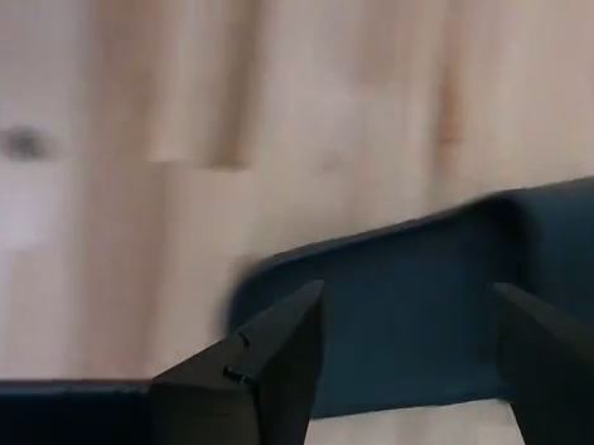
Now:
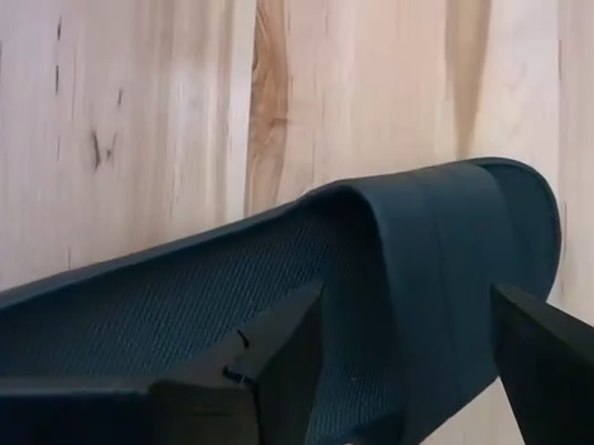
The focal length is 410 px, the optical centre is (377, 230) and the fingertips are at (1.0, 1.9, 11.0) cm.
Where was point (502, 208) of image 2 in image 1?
out of view
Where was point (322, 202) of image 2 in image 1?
[481, 207]
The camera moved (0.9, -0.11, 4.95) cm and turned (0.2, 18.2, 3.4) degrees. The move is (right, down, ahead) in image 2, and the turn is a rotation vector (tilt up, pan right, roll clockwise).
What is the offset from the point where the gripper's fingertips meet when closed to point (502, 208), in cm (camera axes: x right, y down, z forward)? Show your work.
In image 1: out of view, so can't triangulate
Depth by eye ≈ 19.5 cm
Right of the camera = (x - centre x) × depth / focal length = (502 - 377) × 19.5 / 410 = 5.9 cm
Down from the camera = (y - centre y) × depth / focal length = (208 - 230) × 19.5 / 410 = -1.0 cm
Offset = (right, down, depth) - fingertips = (5.9, -1.0, 19.5) - (1.0, 1.9, 11.0) = (4.9, -2.9, 8.5) cm
Between the fingers? no
